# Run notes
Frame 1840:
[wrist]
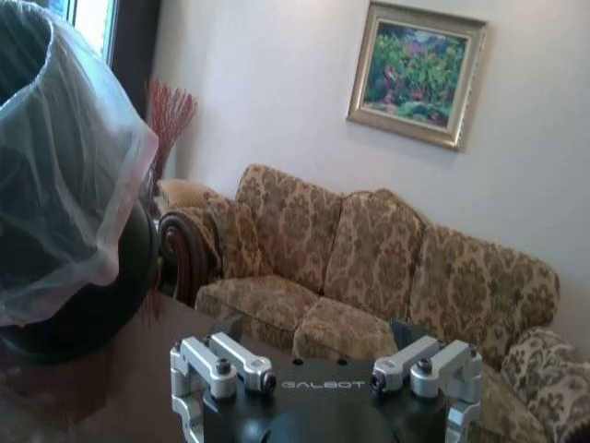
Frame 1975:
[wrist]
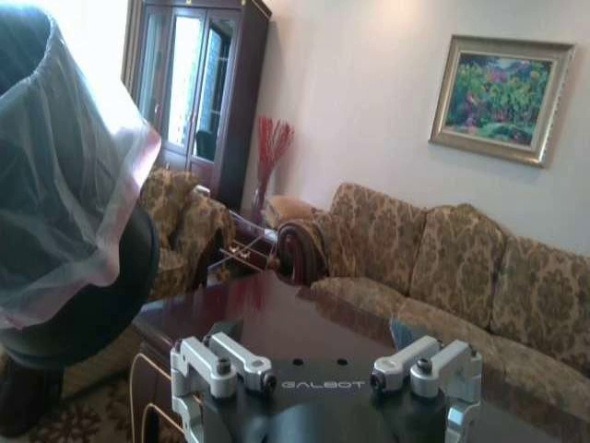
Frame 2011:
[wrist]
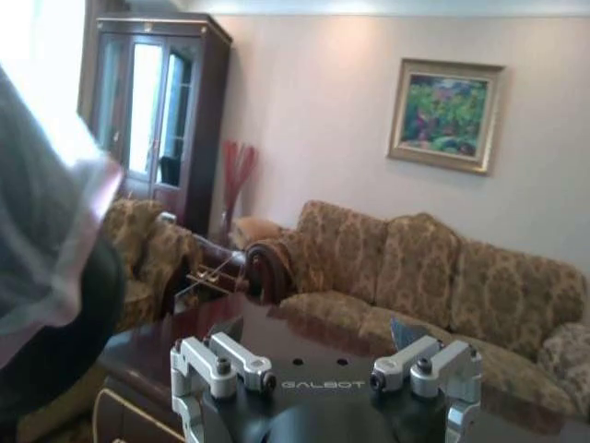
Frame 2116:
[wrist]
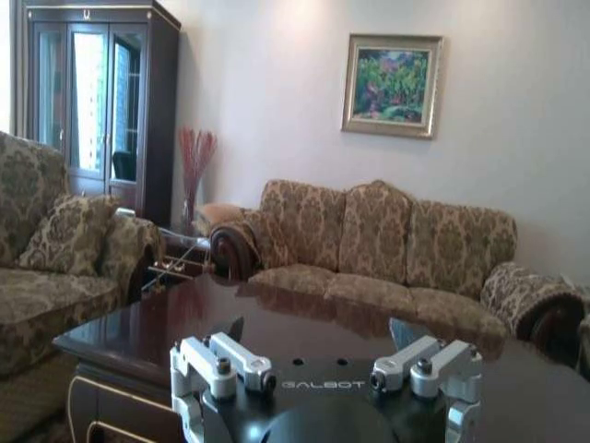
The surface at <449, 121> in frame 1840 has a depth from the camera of 2.02 m.
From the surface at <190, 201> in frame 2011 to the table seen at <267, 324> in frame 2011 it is 1.99 m.
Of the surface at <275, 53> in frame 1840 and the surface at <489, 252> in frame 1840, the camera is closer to the surface at <489, 252> in frame 1840.
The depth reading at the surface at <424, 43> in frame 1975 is 2.48 m.
